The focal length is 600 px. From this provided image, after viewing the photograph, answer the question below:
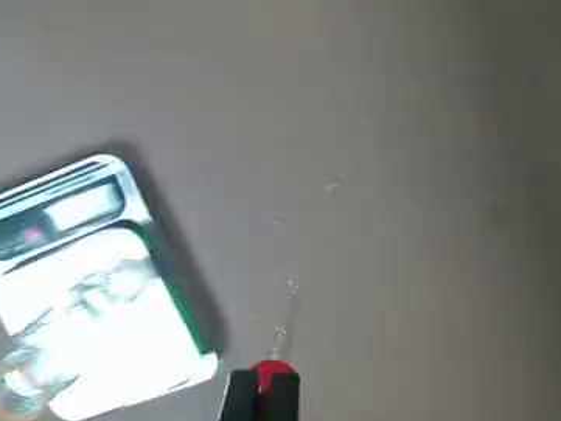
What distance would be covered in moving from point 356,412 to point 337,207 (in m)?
0.19

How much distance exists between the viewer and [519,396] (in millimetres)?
507

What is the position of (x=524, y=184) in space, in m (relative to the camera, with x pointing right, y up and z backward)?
(0.188, 0.021, -0.456)

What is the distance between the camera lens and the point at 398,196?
46.9 cm

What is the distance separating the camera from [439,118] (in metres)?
0.45

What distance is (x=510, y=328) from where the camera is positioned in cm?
49.1

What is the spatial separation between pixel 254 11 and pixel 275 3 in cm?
1.7

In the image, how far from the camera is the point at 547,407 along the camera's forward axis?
507 millimetres

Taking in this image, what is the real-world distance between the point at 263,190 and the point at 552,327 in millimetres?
261

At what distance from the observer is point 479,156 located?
17.85 inches

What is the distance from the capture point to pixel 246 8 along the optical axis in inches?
17.37

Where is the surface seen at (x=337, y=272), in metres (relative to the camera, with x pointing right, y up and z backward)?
(0.047, -0.050, -0.492)

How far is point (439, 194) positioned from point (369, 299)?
10.3 centimetres

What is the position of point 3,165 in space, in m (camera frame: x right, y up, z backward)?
(-0.225, 0.037, -0.495)

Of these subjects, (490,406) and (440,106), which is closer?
(440,106)

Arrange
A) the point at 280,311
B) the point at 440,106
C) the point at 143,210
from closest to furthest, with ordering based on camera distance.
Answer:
the point at 440,106 → the point at 143,210 → the point at 280,311

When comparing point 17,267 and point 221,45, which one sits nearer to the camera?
point 221,45

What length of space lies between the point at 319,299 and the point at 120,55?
25.0cm

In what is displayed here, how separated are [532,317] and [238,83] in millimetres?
302

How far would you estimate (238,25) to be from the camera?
0.45 m

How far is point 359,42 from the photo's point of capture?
0.44 meters

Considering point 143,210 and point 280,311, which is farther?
point 280,311

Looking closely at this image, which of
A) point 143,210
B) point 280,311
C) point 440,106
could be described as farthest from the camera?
point 280,311
